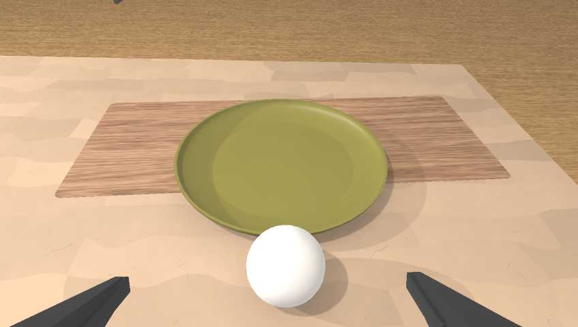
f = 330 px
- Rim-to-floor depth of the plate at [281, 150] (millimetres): 19 mm
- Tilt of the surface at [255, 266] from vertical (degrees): 34 deg
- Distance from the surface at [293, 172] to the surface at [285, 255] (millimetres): 173 mm
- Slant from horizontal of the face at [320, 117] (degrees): 21 deg
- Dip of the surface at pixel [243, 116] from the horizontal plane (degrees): 20 deg
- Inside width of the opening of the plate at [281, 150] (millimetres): 256 mm
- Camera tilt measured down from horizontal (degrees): 41 deg
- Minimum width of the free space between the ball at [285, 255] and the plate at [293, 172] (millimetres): 7 mm
